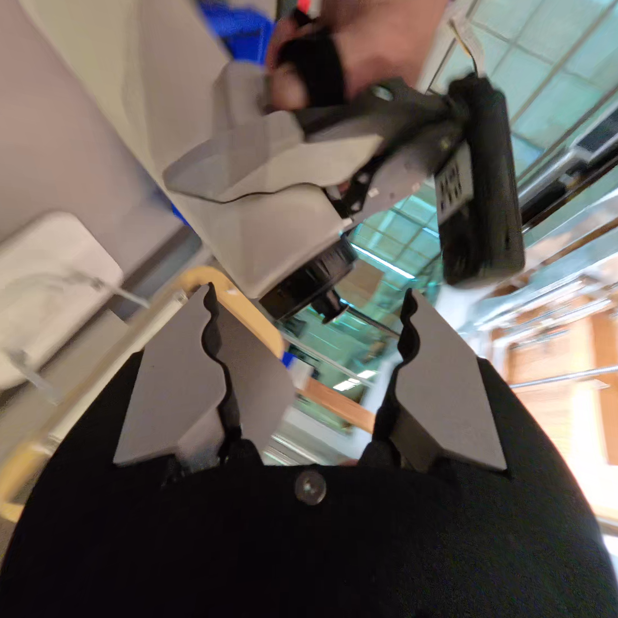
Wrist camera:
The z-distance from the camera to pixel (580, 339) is 2.304 m.
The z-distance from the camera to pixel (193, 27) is 0.111 m.
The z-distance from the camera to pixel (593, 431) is 1.883 m.
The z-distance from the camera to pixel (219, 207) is 0.119 m.
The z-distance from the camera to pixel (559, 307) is 2.634 m.
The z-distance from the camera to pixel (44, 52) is 0.244 m.
